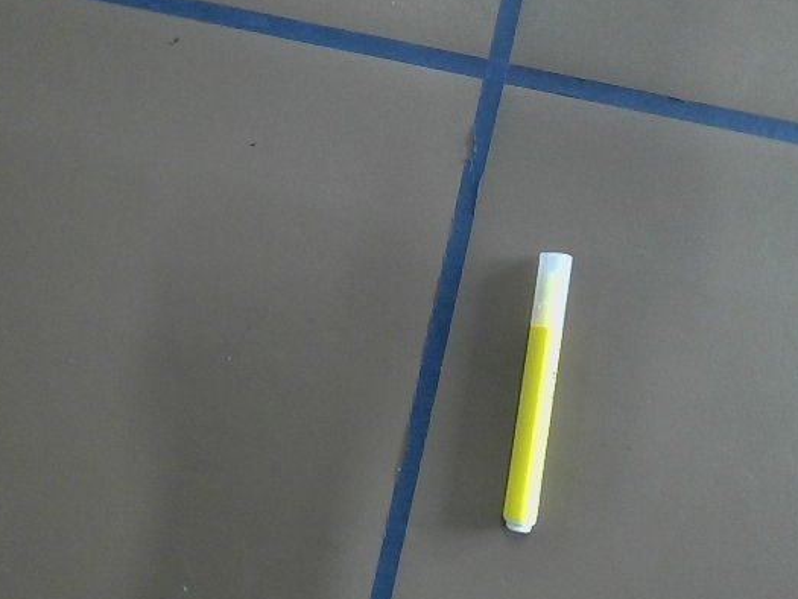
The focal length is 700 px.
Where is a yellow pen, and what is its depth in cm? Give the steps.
Position in the image: (523, 493)
Edges: (518, 531), (557, 252)
Apparent size = sqrt((557 - 518)^2 + (531 - 252)^2) = 282 px
Physical size ≈ 13.2 cm
Depth = focal length * physical size / apparent size = 700 * 13.2 / 282 = 32.8 cm
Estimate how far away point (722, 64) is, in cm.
34.4
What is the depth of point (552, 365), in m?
0.331
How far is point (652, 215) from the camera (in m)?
0.343
